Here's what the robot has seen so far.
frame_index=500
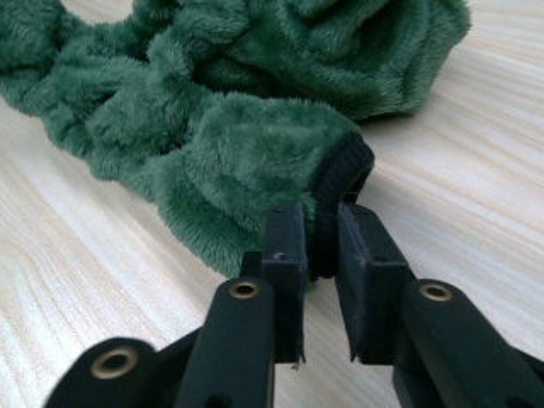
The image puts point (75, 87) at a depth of 15.9 cm.
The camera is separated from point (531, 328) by 11.9 cm.
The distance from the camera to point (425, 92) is 16.7 cm.
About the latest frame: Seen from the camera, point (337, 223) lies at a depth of 9.4 cm.
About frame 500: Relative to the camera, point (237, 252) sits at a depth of 10.1 cm.
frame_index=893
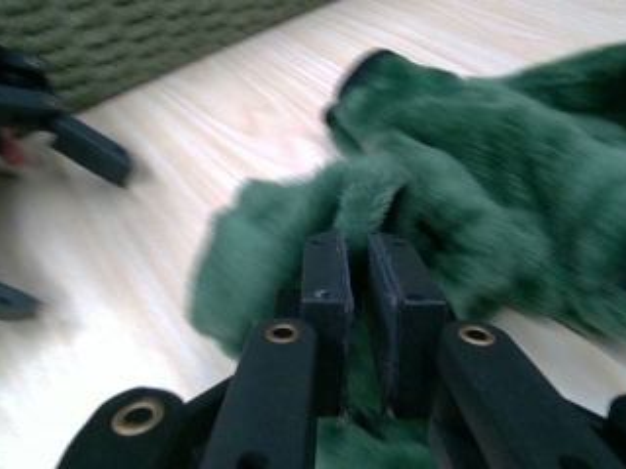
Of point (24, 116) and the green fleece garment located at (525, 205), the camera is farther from point (24, 116).
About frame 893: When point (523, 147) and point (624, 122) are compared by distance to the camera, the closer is point (523, 147).
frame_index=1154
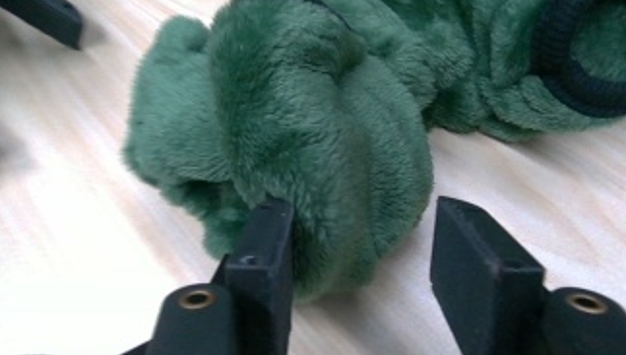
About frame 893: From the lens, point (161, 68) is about 28.7 cm away.
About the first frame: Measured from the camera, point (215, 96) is 13.8 cm away.
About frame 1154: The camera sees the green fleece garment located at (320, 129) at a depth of 10.8 cm.
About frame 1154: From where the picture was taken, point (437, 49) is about 15.3 cm away.
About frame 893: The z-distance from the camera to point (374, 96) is 19.5 cm.
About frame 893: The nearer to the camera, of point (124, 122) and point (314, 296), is point (314, 296).
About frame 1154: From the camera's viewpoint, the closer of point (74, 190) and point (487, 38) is point (487, 38).
